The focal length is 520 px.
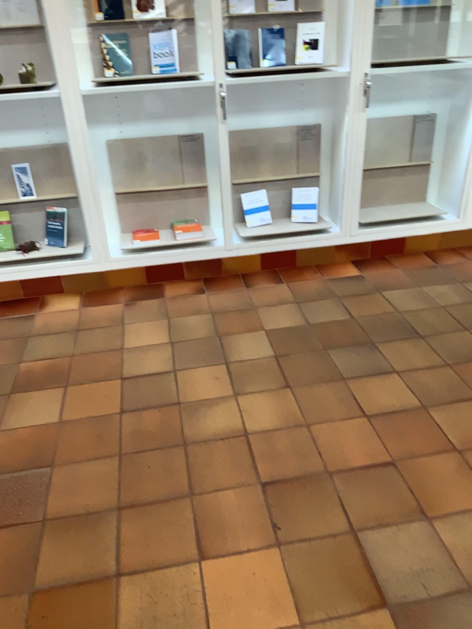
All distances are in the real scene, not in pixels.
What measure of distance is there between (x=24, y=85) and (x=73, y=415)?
196 cm

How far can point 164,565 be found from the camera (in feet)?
5.15

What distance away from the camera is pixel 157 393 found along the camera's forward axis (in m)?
2.30

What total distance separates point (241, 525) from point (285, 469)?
0.93 feet

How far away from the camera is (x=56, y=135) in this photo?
3170mm

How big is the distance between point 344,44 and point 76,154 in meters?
1.64

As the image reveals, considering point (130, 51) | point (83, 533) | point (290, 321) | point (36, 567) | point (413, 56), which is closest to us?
point (36, 567)

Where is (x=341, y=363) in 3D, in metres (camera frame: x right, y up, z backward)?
(0.50, -0.26, -2.43)

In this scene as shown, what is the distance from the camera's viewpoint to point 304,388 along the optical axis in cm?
228

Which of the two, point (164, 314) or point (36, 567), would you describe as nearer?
point (36, 567)

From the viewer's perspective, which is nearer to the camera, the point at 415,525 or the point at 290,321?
the point at 415,525

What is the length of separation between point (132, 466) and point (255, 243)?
6.21ft

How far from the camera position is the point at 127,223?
11.4 ft

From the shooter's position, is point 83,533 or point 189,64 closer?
point 83,533

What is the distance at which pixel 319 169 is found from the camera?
11.6 ft

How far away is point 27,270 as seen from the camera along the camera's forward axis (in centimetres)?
321

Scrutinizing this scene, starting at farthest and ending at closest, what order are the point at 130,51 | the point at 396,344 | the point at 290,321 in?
the point at 130,51 → the point at 290,321 → the point at 396,344

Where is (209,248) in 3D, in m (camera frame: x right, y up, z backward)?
(-0.17, 0.39, -3.39)

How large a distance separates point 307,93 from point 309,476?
2513 mm

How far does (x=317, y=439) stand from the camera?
2002 millimetres

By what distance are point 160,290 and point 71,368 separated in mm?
846

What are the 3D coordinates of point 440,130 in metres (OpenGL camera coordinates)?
(1.42, 1.23, -3.61)

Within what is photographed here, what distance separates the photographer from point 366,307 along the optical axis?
2.87 metres
